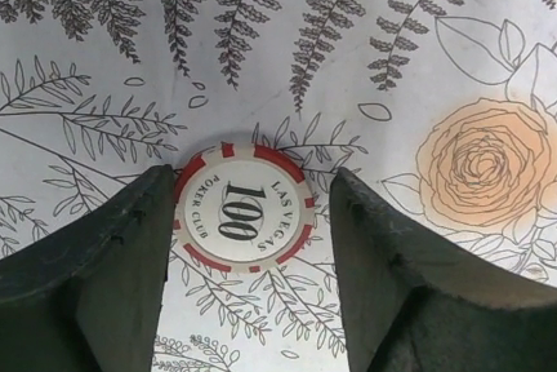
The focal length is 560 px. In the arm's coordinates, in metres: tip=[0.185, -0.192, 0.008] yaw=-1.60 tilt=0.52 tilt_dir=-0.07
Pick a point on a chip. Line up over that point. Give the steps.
Chip: pixel (243, 225)
Spot straight below the gripper: (247, 173)
Gap right in the picture ≈ -0.002 m
Gap up in the picture ≈ -0.017 m
Picture right, in the arm's axes = (cos(yaw), sin(yaw)) = (cos(-1.60), sin(-1.60)) = (-0.029, -1.000)
Picture up, in the arm's axes = (-sin(yaw), cos(yaw)) = (1.000, -0.029)
Move = gap right × picture right + gap up × picture up = -0.002 × (-0.029, -1.000) + (-0.017) × (1.000, -0.029) = (-0.017, 0.002) m
Target = tip + move = (0.185, -0.192) + (-0.017, 0.002) = (0.168, -0.190) m
Distance to move = √((-0.017)² + 0.002²) = 0.017 m
Lined up to begin with (within 0.02 m)? 0.017 < 0.02, so yes
